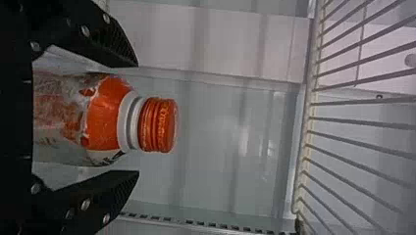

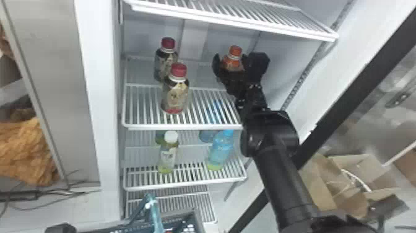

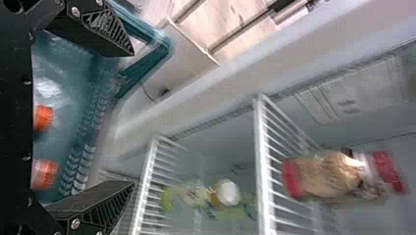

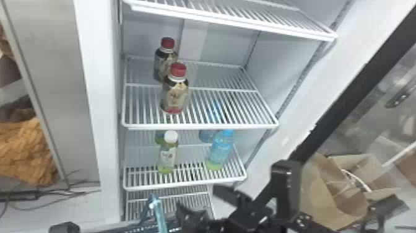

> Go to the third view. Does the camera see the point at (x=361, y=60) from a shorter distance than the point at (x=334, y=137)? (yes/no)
Yes.
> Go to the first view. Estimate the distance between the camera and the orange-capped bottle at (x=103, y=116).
0.126 meters.
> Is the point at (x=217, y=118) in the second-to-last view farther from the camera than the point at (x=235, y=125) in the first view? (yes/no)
Yes.
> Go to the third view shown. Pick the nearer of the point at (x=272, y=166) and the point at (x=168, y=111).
The point at (x=272, y=166).
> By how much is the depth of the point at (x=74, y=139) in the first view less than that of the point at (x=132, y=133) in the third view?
0.453 meters.
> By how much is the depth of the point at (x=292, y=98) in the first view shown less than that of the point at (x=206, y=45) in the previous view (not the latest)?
1.067 meters.
